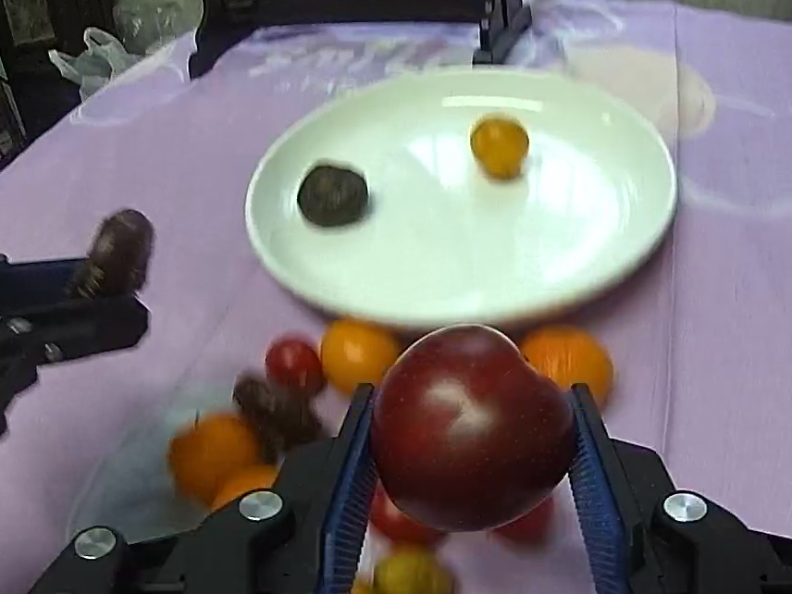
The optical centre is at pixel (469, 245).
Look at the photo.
1. how far is the dark red plum from the camera along each axis (x right, y down, z forward)? give three numbers in cm.
(-0.1, 2.9, 9.3)
